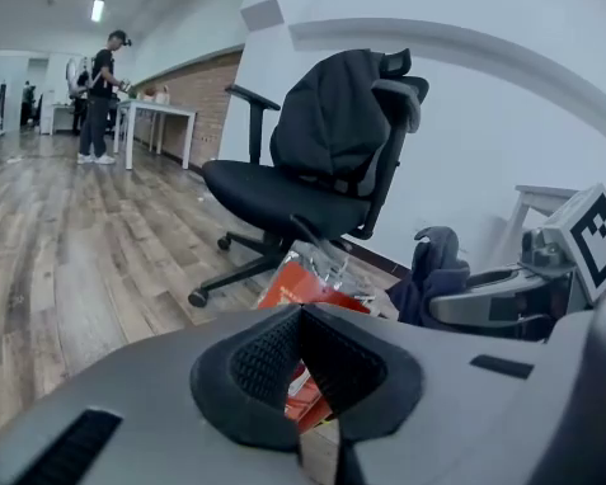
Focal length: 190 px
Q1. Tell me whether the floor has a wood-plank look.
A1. Yes, it does.

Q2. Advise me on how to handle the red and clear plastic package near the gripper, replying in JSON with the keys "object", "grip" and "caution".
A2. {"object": "red and clear plastic package", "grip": "pinch it gently but firmly by an edge", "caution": "avoid squeezing hard, as the thin plastic may crinkle, slip or tear"}

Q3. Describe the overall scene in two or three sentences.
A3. This is an indoor room with white walls, a brick section and plank-style flooring, seen from just behind a gripper holding or hovering over a red package. A black office chair with dark fabric over its back stands nearby. In the background, a person in dark clothes and white shoes stands at a white table.

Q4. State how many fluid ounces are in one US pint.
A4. 16 US fluid ounces

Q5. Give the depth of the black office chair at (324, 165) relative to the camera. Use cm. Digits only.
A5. 70.3

